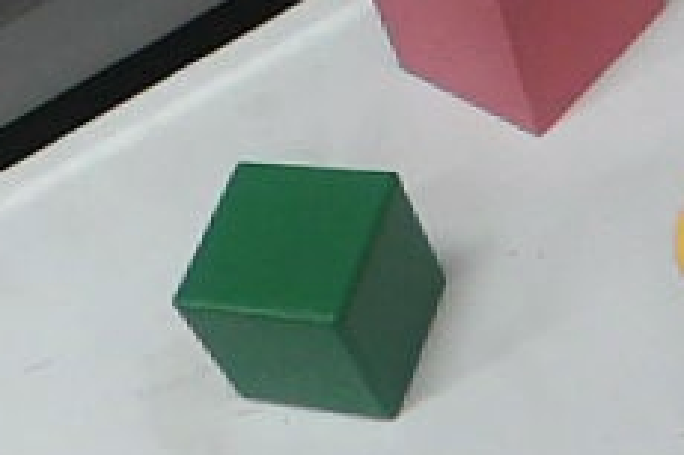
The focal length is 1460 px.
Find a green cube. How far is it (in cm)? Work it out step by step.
Pixel: (310, 286)
Edges: (193, 267), (434, 302)
Span in pixels = √((434 − 193)² + (302 − 267)²) = 244 px
True span ≈ 6.6 cm
Distance = focal length × true span / span in pixels = 1460 × 6.6 / 244 = 39.5 cm
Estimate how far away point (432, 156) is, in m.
0.436
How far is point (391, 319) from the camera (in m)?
0.375
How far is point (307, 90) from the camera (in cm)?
47.3
